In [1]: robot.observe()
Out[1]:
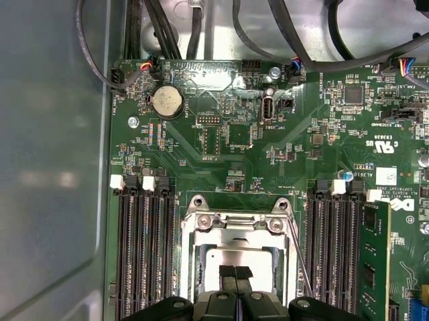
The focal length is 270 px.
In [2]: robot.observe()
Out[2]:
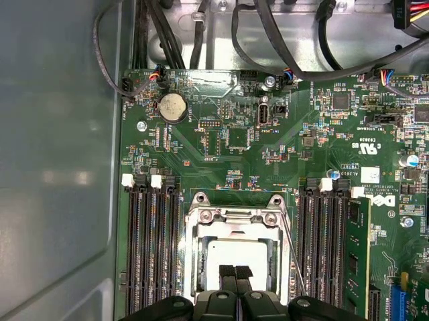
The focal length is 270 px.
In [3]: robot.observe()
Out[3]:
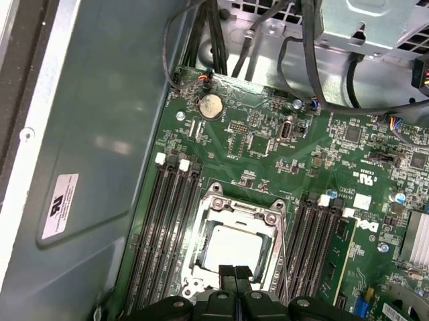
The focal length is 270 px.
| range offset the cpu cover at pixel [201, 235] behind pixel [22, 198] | 14.2 cm |
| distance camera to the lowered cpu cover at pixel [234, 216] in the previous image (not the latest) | 18.9 cm |
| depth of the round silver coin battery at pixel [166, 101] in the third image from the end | 17.4 cm |
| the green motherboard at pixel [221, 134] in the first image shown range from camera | 17.8 cm |
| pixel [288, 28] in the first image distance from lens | 12.9 cm |
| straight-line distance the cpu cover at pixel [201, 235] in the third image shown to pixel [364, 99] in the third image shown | 18.8 cm |
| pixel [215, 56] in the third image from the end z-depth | 19.3 cm |
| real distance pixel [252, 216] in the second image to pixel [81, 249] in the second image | 11.1 cm |
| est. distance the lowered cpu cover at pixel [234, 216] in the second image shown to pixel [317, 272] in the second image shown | 7.1 cm |
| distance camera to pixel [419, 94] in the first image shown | 17.1 cm |
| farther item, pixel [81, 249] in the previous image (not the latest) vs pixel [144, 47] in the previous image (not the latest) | pixel [144, 47] in the previous image (not the latest) |
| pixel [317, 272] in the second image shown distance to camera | 18.9 cm |
